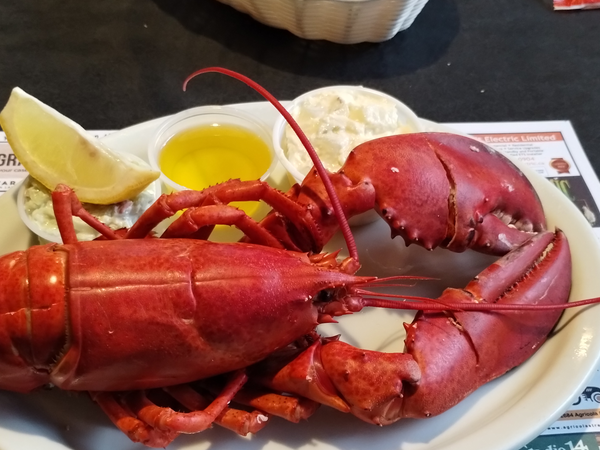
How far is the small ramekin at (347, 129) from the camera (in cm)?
40.4
